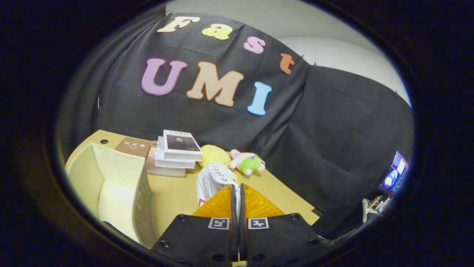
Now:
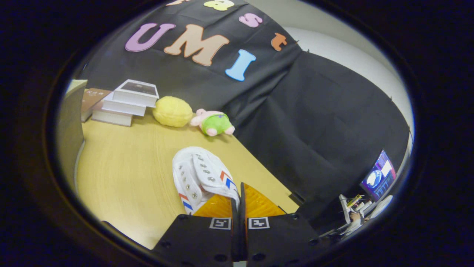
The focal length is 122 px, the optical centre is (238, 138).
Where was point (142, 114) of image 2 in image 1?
[192, 167]
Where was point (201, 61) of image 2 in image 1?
[224, 102]
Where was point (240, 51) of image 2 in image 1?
[255, 84]
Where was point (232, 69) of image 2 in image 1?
[253, 105]
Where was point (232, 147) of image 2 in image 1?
[264, 179]
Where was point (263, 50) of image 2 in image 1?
[275, 78]
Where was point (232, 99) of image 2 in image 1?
[258, 134]
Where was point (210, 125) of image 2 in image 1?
[246, 167]
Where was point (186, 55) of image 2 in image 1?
[208, 97]
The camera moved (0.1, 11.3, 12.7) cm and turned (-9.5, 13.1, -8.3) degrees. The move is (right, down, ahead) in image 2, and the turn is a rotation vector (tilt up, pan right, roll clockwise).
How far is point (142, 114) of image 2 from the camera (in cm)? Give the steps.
Match in image 1: (192, 167)
Lens distortion: too large to triangulate
Depth ≈ 29.3 cm
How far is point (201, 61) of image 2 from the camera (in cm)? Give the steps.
Match in image 1: (224, 102)
Lens distortion: too large to triangulate
Depth ≈ 58.4 cm
